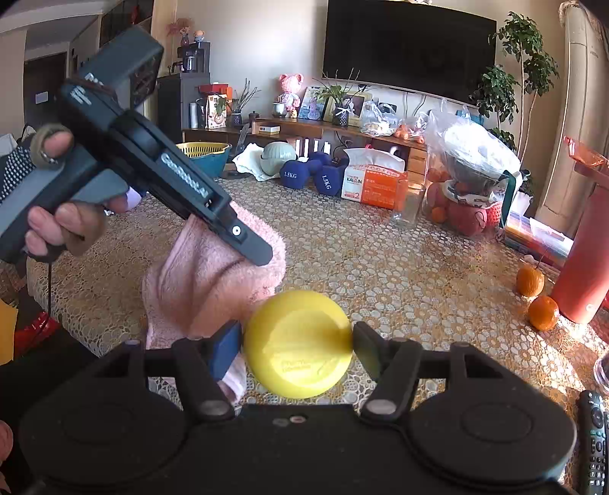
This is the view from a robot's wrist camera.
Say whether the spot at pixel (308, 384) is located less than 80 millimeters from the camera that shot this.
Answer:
no
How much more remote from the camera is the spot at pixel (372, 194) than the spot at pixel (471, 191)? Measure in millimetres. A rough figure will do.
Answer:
The distance from the camera to the spot at pixel (372, 194) exceeds that to the spot at pixel (471, 191) by 89 millimeters.
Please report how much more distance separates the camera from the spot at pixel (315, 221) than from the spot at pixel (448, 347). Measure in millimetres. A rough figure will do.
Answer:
From the camera, the spot at pixel (315, 221) is more distant than the spot at pixel (448, 347) by 218 millimeters.
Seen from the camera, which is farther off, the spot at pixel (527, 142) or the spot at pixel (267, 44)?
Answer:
Of the pair the spot at pixel (527, 142) and the spot at pixel (267, 44), the one farther out is the spot at pixel (267, 44).
